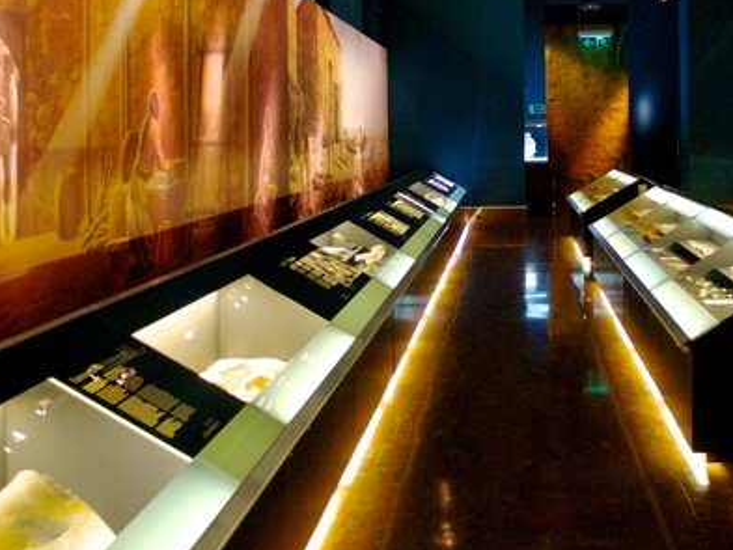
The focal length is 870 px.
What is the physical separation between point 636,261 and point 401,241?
67.9 inches

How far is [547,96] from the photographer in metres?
17.2

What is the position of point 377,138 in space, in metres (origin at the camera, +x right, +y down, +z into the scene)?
(0.20, -1.83, 11.72)

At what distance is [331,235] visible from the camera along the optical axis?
5.27m

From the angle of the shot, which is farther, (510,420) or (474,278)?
(474,278)

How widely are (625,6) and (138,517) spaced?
16.0 metres

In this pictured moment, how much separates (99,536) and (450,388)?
11.6 feet

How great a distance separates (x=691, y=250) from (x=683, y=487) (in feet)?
6.18

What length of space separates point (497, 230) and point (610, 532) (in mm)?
9641

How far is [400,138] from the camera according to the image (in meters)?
13.5

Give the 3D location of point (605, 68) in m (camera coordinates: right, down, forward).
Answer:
(4.90, -4.25, 17.12)

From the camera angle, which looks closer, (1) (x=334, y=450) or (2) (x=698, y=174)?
(1) (x=334, y=450)

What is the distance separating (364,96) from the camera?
421 inches

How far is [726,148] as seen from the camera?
1236 cm

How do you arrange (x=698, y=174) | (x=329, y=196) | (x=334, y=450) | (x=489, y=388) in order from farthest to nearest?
(x=698, y=174), (x=329, y=196), (x=489, y=388), (x=334, y=450)

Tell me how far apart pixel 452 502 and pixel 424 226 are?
4.10 meters

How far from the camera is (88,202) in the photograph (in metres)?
3.91

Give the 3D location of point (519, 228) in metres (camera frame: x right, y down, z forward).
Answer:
(2.32, -0.70, 12.87)

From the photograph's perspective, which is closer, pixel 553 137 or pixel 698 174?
pixel 698 174

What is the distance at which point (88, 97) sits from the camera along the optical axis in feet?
12.7

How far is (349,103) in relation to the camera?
9.76 metres

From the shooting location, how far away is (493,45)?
13.0m

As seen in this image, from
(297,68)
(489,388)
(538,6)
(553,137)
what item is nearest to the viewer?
(489,388)
